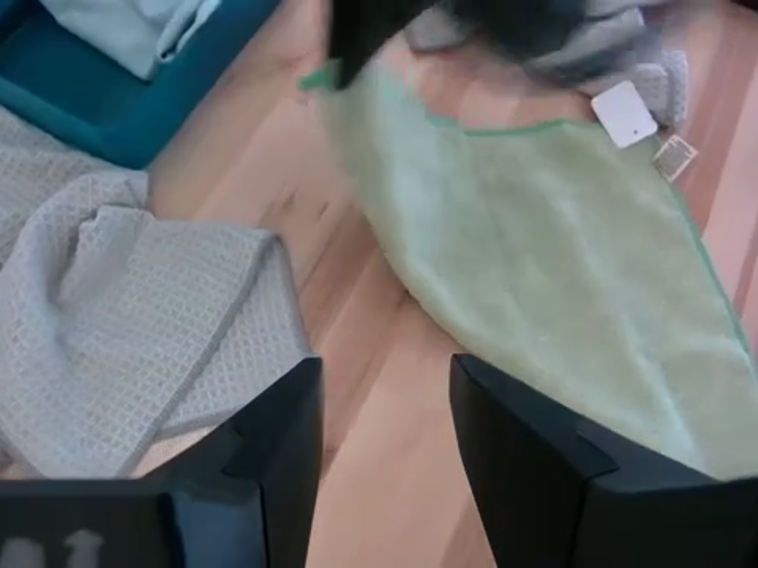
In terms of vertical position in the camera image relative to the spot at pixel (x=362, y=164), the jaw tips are further down.
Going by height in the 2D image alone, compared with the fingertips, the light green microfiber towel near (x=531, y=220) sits higher.
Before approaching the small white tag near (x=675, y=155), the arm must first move 27.2cm right and 1.6cm up.
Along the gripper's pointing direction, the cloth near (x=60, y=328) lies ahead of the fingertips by 20.2cm.
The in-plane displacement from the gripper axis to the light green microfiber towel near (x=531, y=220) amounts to 13.9cm right and 2.9cm down.
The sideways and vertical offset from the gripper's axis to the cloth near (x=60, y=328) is 18.9cm left and 8.0cm down.
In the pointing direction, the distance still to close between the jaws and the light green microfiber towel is 29.5cm.
